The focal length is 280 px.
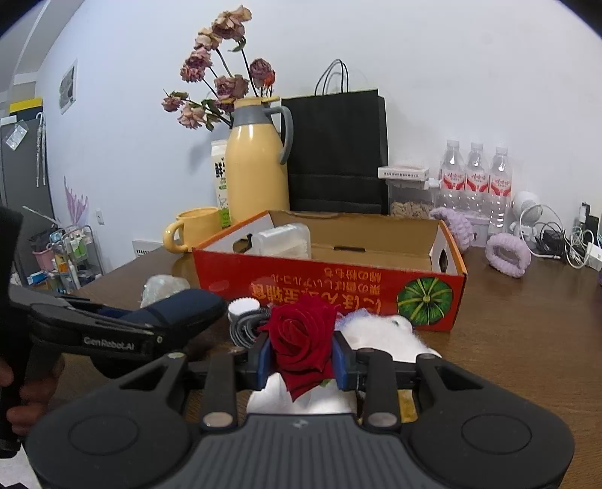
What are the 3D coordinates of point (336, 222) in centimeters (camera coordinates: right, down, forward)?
(6.3, -8.9, 49.9)

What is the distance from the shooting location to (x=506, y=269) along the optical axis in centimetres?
38.6

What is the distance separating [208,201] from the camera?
3.130ft

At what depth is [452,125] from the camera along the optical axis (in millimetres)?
544

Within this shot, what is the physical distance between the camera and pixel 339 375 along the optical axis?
10.3 cm

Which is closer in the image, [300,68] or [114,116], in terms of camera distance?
[300,68]

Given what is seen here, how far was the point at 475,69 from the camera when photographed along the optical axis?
44.9 cm

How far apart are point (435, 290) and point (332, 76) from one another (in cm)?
64.8

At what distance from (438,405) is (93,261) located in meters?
2.10

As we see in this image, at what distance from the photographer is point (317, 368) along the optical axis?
118 mm

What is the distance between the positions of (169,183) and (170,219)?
0.16m

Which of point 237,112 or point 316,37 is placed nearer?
point 237,112

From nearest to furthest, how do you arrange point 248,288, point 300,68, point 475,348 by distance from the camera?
point 475,348
point 248,288
point 300,68

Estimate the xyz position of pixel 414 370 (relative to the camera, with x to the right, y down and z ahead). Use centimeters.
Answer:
(3.9, 3.4, 8.7)

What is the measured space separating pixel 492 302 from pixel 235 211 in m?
0.52

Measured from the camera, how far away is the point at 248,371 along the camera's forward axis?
0.09 m

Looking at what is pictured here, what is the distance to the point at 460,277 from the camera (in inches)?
9.54

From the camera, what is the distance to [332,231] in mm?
510

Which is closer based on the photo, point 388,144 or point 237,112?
point 237,112

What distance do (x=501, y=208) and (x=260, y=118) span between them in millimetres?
588

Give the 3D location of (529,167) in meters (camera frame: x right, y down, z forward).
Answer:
(0.567, -0.260, 0.488)

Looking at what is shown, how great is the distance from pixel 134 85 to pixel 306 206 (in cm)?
104.2

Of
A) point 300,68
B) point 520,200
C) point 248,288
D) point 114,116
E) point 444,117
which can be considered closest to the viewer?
point 248,288
